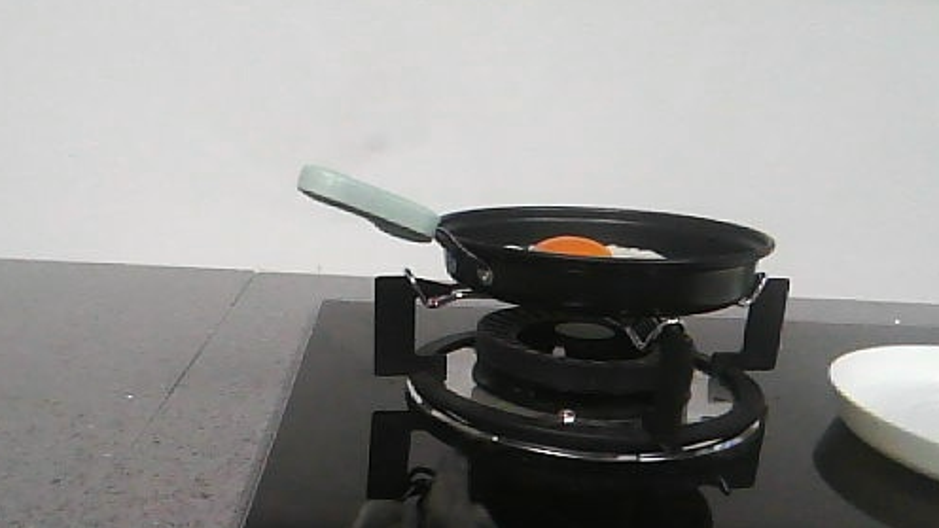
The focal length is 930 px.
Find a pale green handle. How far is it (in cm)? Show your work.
Location: (366, 197)
Edges: (300, 177), (433, 231)
Size in pixels = √((433 − 300)² + (231 − 177)²) = 144 px
True size ≈ 6.1 cm
Depth = focal length × true size ÷ size in pixels = 930 × 6.1 ÷ 144 = 39.4 cm
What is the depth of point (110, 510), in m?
0.349
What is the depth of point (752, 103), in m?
0.692
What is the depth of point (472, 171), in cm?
70.2
